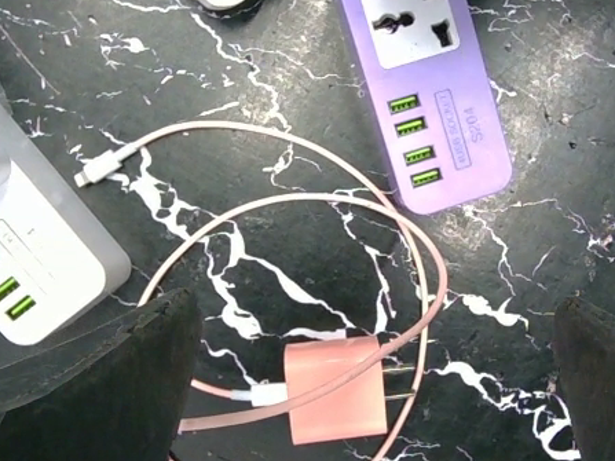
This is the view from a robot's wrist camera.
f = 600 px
**Distance from camera to the spot at pixel (10,130): does it exceed 610 millimeters? Write 1 for yes and 0 for no.**
0

**What's the camera's distance to the purple power strip at (436,106), in millimeters? No need to be exact.**
About 238 millimeters from the camera.

**Between the spot at pixel (134,394) and the spot at pixel (354,408), which is further from where the shot was taken?**
The spot at pixel (354,408) lies farther out.

**How far does the spot at pixel (391,116) lie from the point of view of this shot, in millimeters? No need to be exact.**
239 millimeters or so.

**Could you estimate how far the spot at pixel (321,414) is from the camera, in millimeters? No need to be exact.**
It's about 257 millimeters away.

**Please tell me the depth of the spot at pixel (227,7) as seen from the camera. (in millimeters) No need to be exact.**
It's 248 millimeters away.

**What's the distance to the spot at pixel (534,124) from the camera position, in millimeters? No need to be exact.**
267 millimeters from the camera.

**need distance the spot at pixel (134,394) to the purple power strip at (436,106)
(in millimeters) No need to be exact.**
Roughly 169 millimeters in a straight line.

